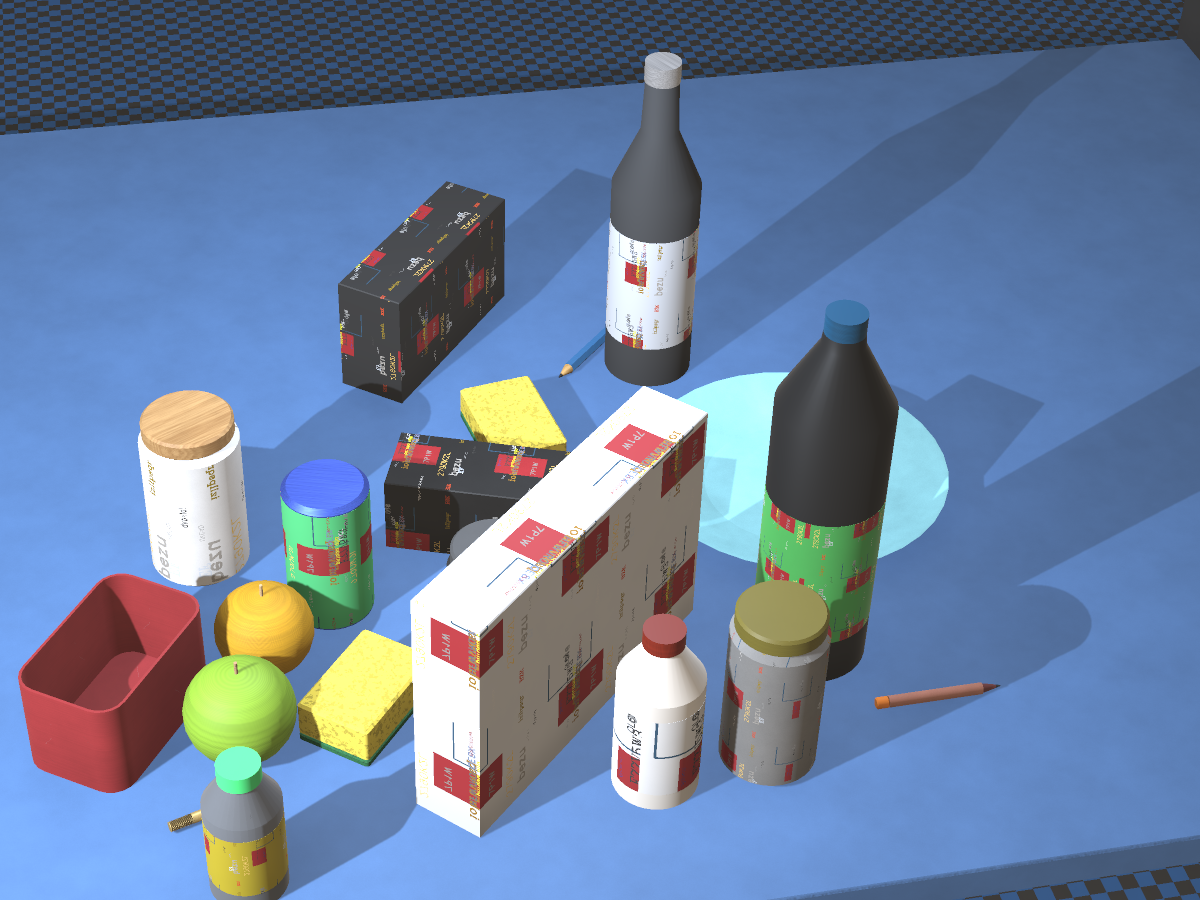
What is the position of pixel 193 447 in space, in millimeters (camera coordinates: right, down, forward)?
(-301, -2, 1685)

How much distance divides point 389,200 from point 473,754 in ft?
2.68

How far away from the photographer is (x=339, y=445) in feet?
6.28

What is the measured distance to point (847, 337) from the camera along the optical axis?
154.7cm

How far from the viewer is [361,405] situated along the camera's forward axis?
6.426ft

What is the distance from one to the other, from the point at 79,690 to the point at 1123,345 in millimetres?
979

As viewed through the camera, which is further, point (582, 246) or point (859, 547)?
point (582, 246)

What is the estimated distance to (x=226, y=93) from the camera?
359.2 centimetres

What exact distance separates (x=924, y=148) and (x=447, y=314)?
597 mm

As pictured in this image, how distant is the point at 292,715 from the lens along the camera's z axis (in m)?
1.61

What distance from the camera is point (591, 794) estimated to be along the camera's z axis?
1.62m

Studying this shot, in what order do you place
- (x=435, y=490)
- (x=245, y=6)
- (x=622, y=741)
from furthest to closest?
(x=245, y=6), (x=435, y=490), (x=622, y=741)

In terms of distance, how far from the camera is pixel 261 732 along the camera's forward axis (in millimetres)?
1590

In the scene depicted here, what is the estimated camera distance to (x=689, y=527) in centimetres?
170.0

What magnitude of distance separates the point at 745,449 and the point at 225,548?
451 mm

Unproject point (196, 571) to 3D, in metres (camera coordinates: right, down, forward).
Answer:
(-0.312, 0.094, 1.758)

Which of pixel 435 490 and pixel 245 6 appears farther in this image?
pixel 245 6

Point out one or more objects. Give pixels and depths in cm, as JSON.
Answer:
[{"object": "jar", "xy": [193, 488], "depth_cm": 170.5}]
